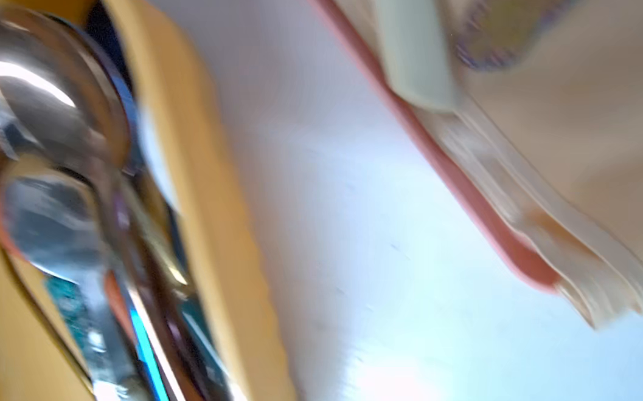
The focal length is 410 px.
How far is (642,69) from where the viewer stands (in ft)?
0.437

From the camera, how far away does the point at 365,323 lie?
0.587 feet

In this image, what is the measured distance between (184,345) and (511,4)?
0.169 meters

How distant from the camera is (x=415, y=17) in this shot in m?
0.148

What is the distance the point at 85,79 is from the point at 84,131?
15 millimetres

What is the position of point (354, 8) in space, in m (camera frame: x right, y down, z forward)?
(0.014, -0.069, 0.159)

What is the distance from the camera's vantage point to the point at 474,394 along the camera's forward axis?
0.575 ft

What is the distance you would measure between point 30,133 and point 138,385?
89 mm

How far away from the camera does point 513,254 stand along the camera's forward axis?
158 mm

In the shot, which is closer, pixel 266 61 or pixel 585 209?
pixel 585 209

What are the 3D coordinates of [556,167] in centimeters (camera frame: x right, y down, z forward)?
(9.0, -1.2, 14.6)

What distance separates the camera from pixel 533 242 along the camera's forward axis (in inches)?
5.72

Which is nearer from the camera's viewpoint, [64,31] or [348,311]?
[64,31]

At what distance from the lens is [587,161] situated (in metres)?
0.141

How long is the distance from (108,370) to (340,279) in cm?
9.2

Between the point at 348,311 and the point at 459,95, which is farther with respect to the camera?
the point at 348,311

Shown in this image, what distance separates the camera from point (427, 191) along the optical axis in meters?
0.165

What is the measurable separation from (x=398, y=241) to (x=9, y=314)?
18.2 cm

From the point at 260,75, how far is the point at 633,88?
0.457ft

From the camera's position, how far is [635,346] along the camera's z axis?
0.159 m

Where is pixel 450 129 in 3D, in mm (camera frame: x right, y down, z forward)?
(52, -26, 159)
